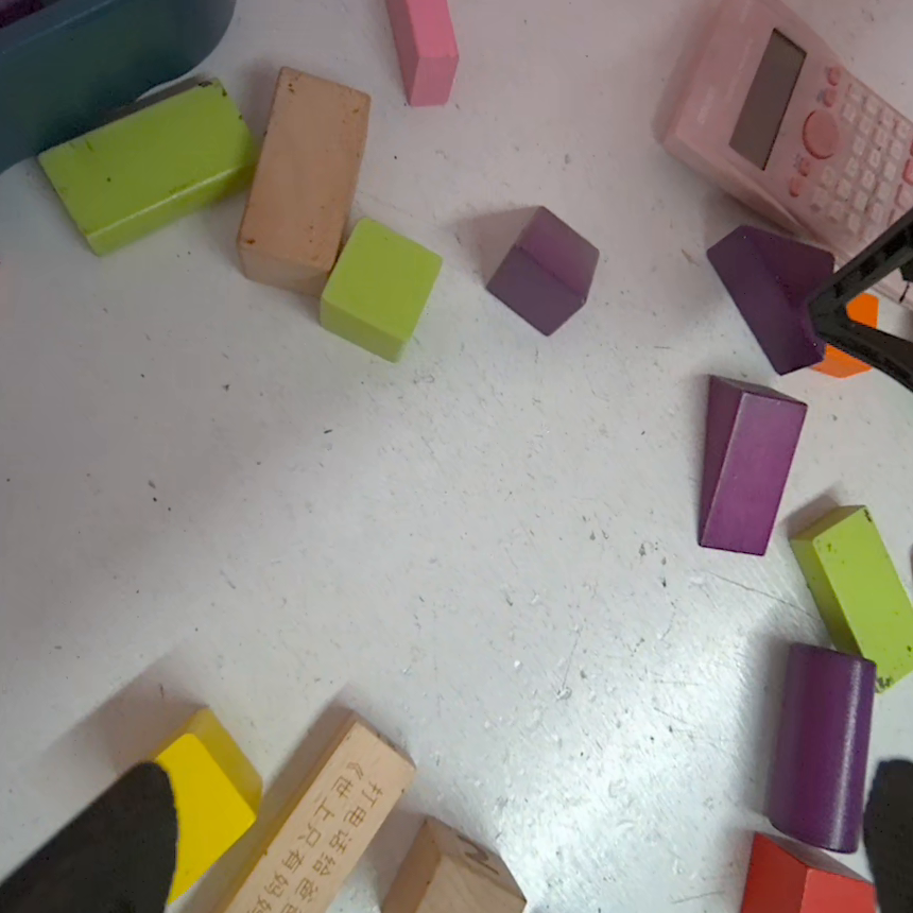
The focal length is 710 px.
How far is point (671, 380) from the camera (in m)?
0.277
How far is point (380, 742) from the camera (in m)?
0.214
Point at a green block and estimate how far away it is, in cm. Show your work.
Position in the image: (166, 159)
Endpoints: (66, 207), (243, 122)
Span in pixels = √((243 − 66)² + (207 − 122)²) = 196 px
True span ≈ 5.8 cm
Depth = focal length × true span ÷ span in pixels = 710 × 5.8 ÷ 196 = 21.0 cm
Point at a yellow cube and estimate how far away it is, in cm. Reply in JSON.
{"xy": [214, 782], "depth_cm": 18.6}
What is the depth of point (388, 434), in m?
0.243
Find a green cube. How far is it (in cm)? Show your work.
Position in the image: (378, 292)
Endpoints: (335, 267), (421, 310)
Span in pixels = √((421 − 335)² + (310 − 267)²) = 96 px
True span ≈ 2.9 cm
Depth = focal length × true span ÷ span in pixels = 710 × 2.9 ÷ 96 = 21.4 cm
